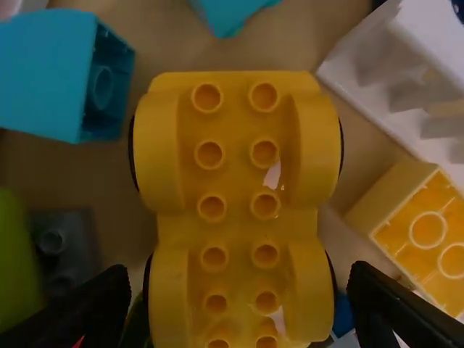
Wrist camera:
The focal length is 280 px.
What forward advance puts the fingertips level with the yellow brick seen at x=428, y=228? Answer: 0.9 cm
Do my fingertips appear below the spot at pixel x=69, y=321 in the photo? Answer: No
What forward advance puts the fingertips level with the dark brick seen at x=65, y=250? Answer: 0.8 cm
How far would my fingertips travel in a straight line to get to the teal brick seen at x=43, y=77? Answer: 8.1 cm
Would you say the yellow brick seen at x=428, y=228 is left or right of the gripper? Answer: Right
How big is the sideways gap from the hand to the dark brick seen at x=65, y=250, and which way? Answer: Left: 6.2 cm
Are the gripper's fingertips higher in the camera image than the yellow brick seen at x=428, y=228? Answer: No
